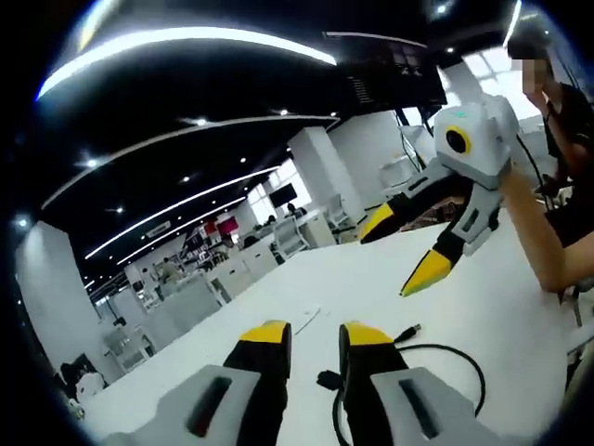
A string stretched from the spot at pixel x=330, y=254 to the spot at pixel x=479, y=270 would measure 69.9 cm.
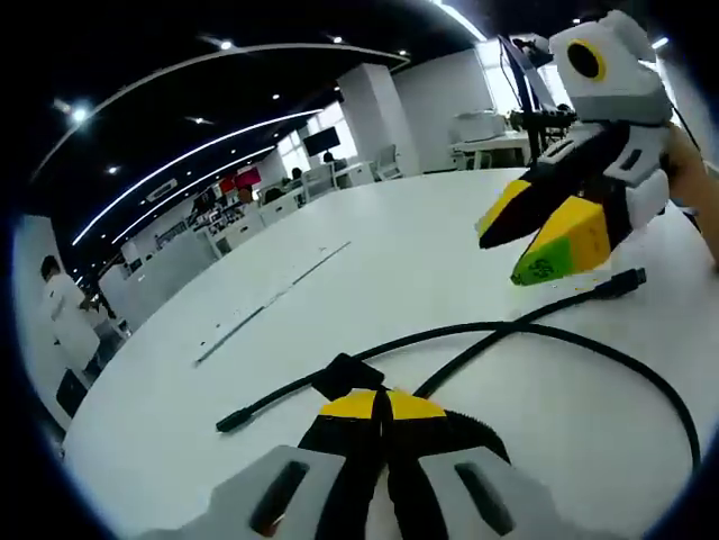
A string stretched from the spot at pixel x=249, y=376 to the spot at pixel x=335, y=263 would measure 18.6 cm.
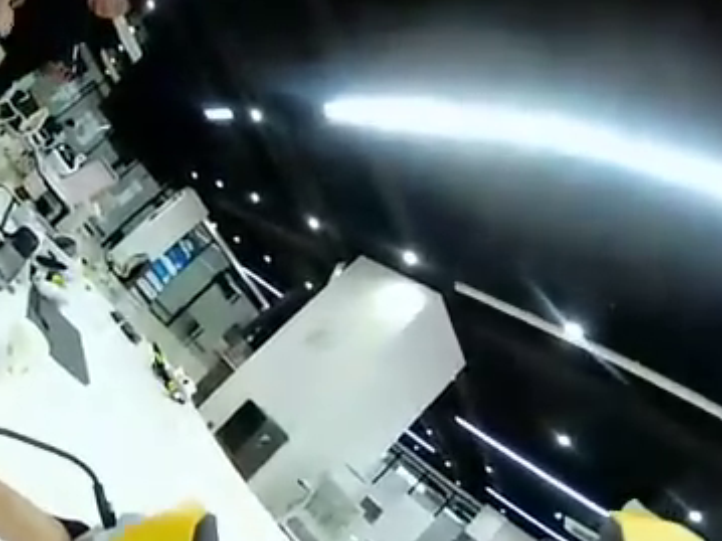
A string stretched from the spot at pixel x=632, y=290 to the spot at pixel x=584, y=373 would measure 113.2 cm.
